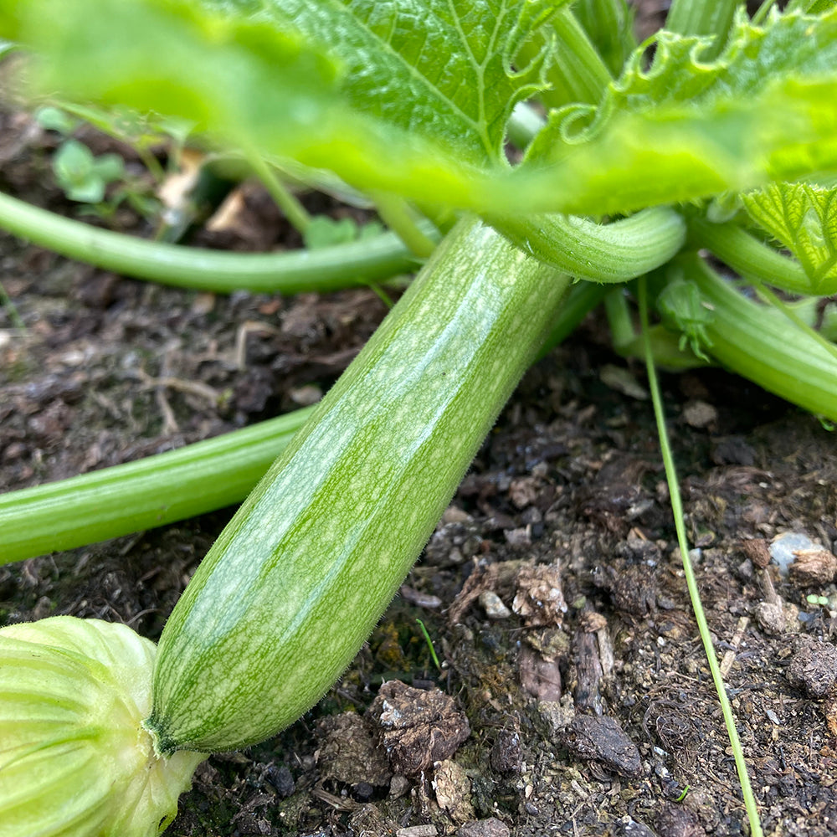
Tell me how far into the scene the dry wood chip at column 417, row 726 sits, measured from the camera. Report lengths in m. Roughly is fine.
0.33

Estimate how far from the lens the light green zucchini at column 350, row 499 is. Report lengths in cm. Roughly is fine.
32

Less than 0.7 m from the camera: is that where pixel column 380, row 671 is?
Yes.

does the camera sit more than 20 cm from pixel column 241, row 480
Yes.

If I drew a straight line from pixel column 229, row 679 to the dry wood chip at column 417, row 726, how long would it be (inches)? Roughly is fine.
2

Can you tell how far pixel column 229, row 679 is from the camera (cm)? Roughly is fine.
30

